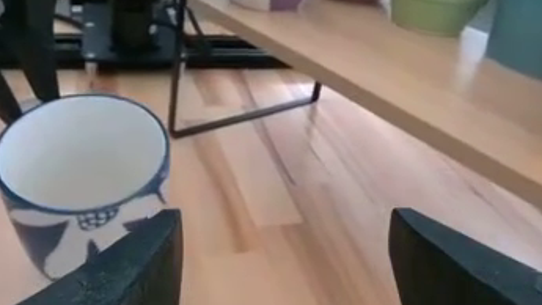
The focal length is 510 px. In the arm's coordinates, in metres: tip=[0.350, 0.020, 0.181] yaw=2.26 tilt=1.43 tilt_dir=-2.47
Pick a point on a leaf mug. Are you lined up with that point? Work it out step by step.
Leaf mug: at (82, 175)
Going straight down, the gripper lands: below the picture
Gap right in the picture ≈ -0.092 m
Gap up in the picture ≈ 0.152 m
Picture right, in the arm's axes = (cos(yaw), sin(yaw)) = (cos(2.26), sin(2.26)) = (-0.636, 0.772)
Picture up, in the arm's axes = (-sin(yaw), cos(yaw)) = (-0.772, -0.636)
Move = gap right × picture right + gap up × picture up = -0.092 × (-0.636, 0.772) + 0.152 × (-0.772, -0.636) = (-0.059, -0.168) m
Goal = tip + move = (0.350, 0.020) + (-0.059, -0.168) = (0.291, -0.148) m
Distance to move = √((-0.059)² + (-0.168)²) = 0.178 m
Lined up (within 0.02 m)? 0.178 ≥ 0.02, so no
